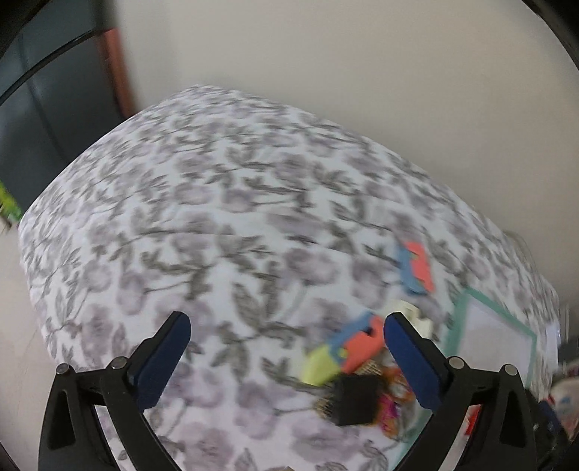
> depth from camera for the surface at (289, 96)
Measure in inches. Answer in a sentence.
The surface at (289, 96) is at a depth of 19.9 inches.
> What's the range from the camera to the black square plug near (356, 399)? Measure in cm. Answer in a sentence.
In camera coordinates, the black square plug near (356, 399) has a depth of 15.8 centimeters.
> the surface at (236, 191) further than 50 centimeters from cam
no
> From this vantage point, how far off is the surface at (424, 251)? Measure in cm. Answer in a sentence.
The surface at (424, 251) sits 27.6 centimeters from the camera.
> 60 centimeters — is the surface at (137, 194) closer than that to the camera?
yes
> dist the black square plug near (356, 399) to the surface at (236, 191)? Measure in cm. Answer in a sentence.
The straight-line distance between the black square plug near (356, 399) and the surface at (236, 191) is 30.4 centimeters.
